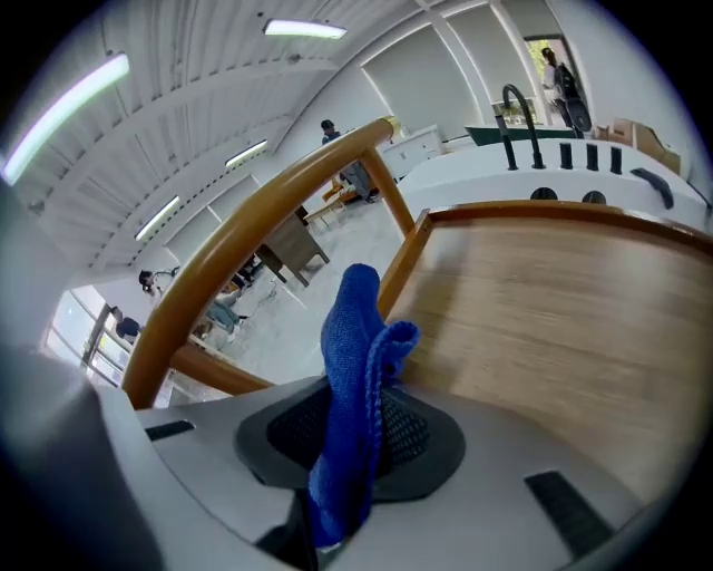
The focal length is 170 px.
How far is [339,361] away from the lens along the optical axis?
0.093 metres

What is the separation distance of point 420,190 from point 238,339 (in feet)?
8.565

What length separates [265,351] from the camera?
1514mm

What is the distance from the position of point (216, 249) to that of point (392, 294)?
0.141 metres

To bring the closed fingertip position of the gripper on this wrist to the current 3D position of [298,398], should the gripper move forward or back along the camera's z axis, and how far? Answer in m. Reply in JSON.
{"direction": "back", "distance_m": 0.035}

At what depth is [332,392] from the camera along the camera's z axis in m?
0.088

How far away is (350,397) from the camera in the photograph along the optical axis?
8.3 cm

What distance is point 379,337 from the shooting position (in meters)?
0.096

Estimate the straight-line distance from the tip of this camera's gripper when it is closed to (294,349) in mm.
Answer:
1346

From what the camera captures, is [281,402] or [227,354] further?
[227,354]

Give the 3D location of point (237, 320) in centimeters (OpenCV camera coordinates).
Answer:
(-184.8, 41.2, 240.5)

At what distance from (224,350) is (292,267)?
178.1 centimetres

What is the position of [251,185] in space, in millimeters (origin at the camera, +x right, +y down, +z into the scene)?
(-2890, -3118, 3898)

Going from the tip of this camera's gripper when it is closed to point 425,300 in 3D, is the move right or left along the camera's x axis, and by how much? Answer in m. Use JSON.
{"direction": "right", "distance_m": 0.069}

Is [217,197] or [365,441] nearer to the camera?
[365,441]

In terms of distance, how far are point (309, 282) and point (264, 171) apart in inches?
176.60

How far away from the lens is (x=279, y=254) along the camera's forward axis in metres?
1.593

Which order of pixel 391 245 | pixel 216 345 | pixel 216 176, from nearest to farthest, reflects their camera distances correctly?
pixel 391 245, pixel 216 345, pixel 216 176

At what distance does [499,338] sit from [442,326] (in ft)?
0.133

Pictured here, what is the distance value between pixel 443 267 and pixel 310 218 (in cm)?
349.9

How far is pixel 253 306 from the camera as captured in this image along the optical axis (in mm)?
2613

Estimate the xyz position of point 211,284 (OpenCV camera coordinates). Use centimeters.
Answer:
(-8.0, -0.6, 7.9)

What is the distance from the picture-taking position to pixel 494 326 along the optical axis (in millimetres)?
94

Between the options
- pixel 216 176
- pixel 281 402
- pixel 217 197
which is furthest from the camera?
pixel 217 197

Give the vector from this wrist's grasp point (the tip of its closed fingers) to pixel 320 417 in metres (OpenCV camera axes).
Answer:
(-0.011, 0.016, -0.025)

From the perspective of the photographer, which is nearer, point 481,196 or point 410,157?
point 481,196

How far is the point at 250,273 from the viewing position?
4.101 meters
